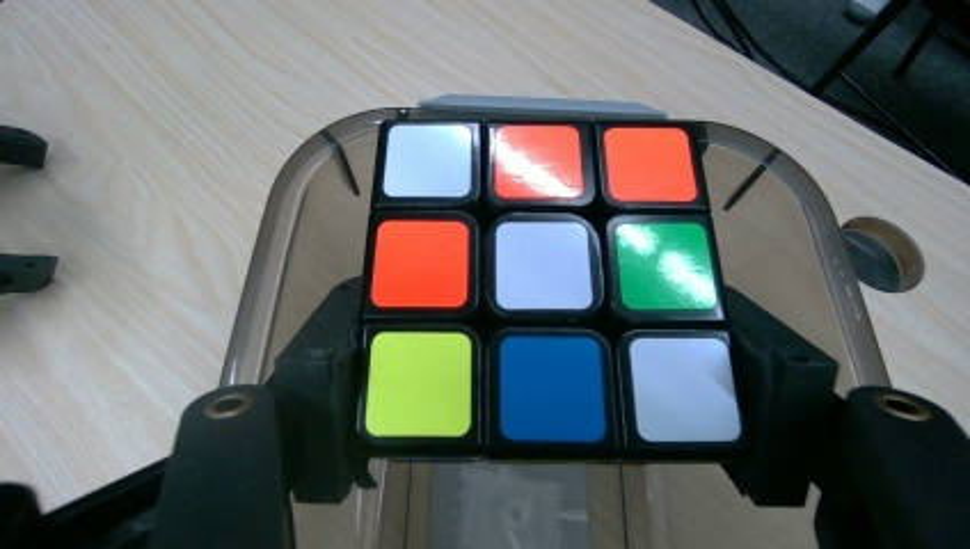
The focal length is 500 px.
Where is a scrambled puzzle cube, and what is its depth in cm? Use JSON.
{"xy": [547, 282], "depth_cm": 8.0}
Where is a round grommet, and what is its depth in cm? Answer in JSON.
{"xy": [877, 252], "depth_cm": 30.7}
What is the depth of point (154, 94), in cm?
32.0
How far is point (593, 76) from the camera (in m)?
0.336
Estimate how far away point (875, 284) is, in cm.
28.8
